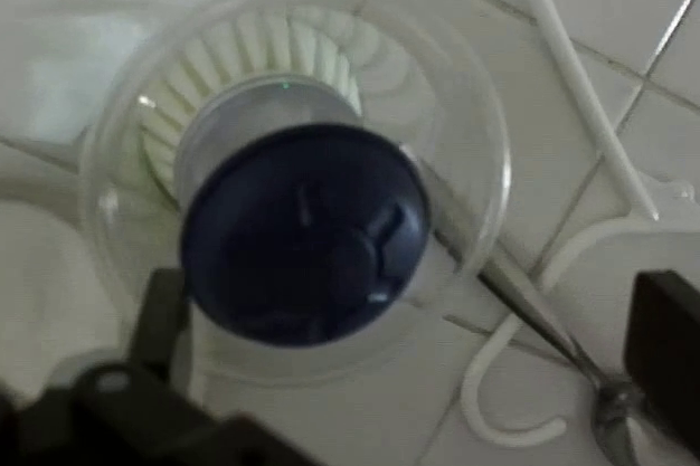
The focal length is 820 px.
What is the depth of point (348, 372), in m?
0.32
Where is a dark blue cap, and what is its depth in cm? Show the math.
Position in the image: (308, 215)
Opposite edges: (182, 235), (427, 235)
Apparent size = 427 - 182 = 245 px
True size ~ 5.3 cm
Distance = focal length * true size / apparent size = 820 * 5.3 / 245 = 17.7 cm
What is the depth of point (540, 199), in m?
0.31
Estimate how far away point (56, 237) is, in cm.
27.1
